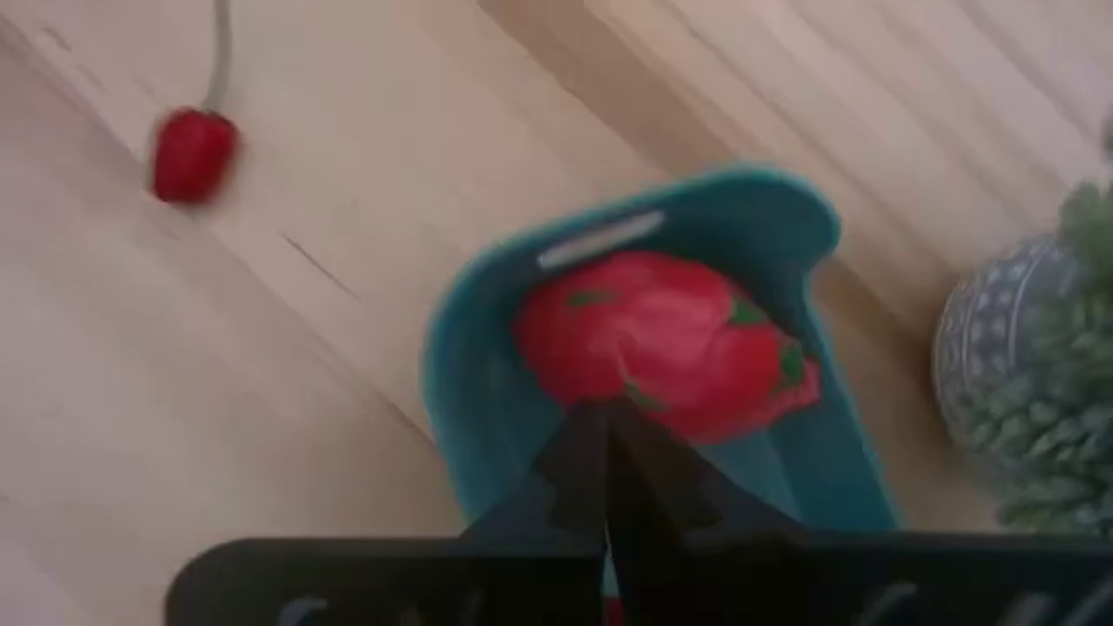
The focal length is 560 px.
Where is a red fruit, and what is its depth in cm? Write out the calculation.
Location: (199, 136)
Endpoints: (187, 203), (201, 112)
Size in pixels = √((201 − 187)² + (203 − 112)²) = 92 px
Actual size ≈ 2.6 cm
Distance = focal length × actual size / size in pixels = 560 × 2.6 / 92 = 15.8 cm
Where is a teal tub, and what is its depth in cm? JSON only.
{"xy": [743, 219], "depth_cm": 14.1}
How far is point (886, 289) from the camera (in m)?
0.197
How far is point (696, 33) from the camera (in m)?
0.197
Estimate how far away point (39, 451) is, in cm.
14.9
